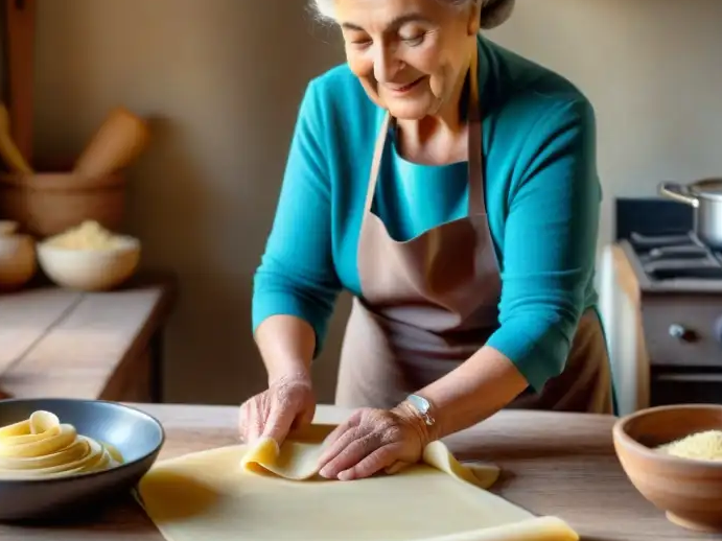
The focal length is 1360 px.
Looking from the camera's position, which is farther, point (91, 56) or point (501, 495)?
point (91, 56)

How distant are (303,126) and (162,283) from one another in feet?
3.19

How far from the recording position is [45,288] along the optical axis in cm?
283

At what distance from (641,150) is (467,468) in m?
1.72

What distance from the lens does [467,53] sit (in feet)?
6.13

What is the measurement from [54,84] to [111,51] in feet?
0.50

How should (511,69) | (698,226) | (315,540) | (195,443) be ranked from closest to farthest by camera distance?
(315,540) → (195,443) → (511,69) → (698,226)

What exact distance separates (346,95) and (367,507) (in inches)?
32.0

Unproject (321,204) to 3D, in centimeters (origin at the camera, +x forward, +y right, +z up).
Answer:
(209, -6, 10)

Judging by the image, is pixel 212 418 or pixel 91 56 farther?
pixel 91 56

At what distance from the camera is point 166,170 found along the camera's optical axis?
10.5 ft

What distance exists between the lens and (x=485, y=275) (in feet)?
6.89

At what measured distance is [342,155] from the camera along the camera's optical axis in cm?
209

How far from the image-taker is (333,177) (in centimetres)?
208

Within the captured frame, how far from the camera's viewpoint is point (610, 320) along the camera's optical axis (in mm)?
3104

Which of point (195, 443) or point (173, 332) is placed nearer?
point (195, 443)

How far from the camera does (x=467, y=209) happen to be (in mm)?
2054

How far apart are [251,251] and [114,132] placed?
451mm

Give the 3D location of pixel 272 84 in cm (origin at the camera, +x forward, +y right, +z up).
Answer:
(314, -21, 43)

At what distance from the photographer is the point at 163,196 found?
320cm

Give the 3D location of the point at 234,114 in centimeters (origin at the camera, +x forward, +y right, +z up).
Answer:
(315, -29, 36)

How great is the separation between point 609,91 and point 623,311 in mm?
537

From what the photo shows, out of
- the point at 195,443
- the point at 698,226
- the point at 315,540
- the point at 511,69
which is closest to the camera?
the point at 315,540
